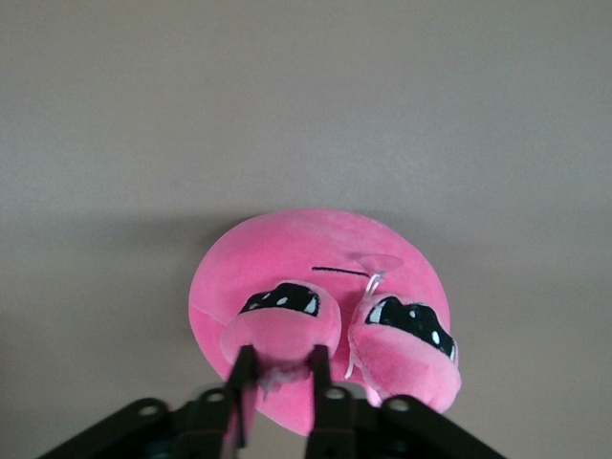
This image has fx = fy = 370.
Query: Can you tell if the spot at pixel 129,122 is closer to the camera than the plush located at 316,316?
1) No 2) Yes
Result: 1
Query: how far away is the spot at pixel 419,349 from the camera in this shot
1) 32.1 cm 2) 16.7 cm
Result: 2
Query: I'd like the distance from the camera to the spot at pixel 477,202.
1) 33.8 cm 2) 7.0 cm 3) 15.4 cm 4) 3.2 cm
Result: 1
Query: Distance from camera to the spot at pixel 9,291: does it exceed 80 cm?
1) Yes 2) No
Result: 2
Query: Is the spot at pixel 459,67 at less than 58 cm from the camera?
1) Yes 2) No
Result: 1
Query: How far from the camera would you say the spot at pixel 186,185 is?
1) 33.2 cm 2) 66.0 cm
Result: 1
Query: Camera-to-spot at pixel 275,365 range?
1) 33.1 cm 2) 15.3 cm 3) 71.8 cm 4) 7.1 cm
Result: 2
